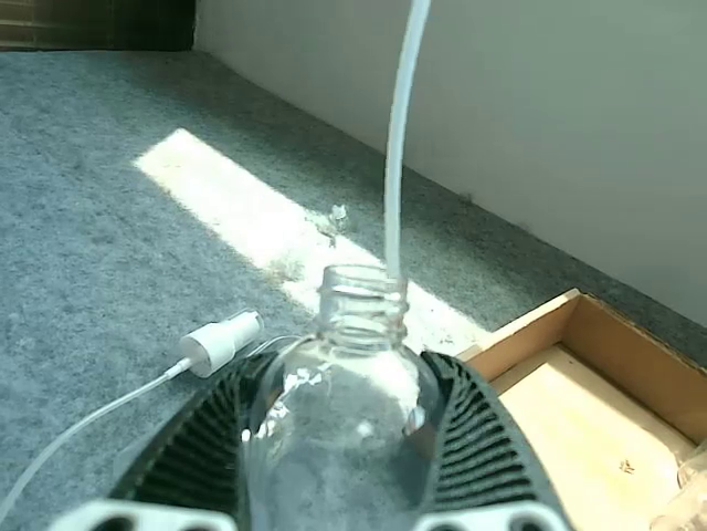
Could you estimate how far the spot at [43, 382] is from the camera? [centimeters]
22.6 centimeters
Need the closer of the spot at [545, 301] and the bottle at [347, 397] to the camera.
The bottle at [347, 397]
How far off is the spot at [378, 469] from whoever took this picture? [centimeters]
9.6 centimeters
